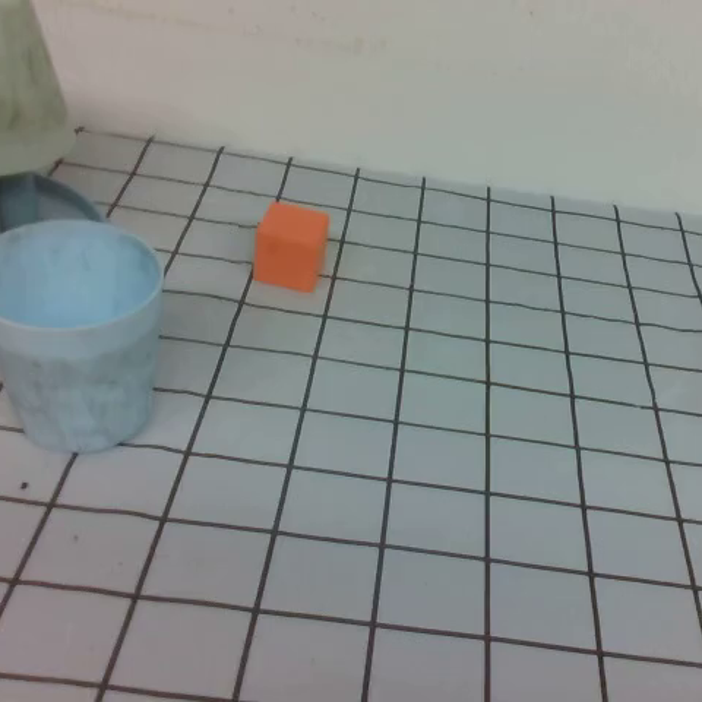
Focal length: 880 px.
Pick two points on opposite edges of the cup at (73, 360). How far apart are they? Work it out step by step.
Actual size ≈ 9.4 cm
Edges: (73, 220), (73, 452)
Size in pixels = 452 - 220 = 232 px
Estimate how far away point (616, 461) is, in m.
0.394
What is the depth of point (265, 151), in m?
0.529
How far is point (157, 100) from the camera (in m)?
0.506
